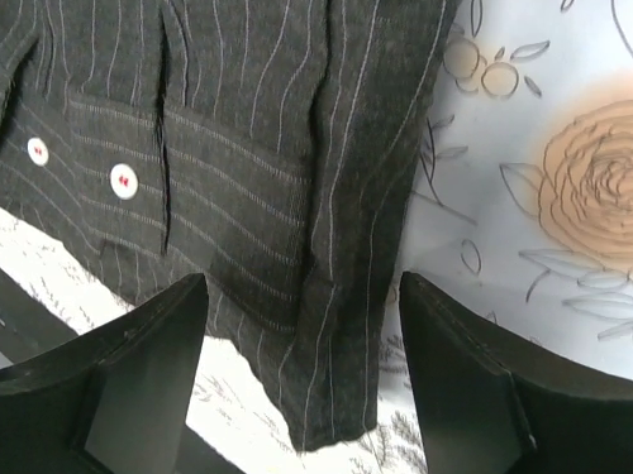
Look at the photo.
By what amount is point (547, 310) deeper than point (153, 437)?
Behind point (153, 437), at a greater camera distance, sits point (547, 310), by 37 mm.
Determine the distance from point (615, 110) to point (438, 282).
The vector from point (615, 110) to point (438, 282) has a length of 66 mm.
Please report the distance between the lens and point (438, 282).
Measured from the camera, point (438, 282) is 151 mm away.
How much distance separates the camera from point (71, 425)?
Along the camera's viewing axis, point (71, 425) is 65 mm out.
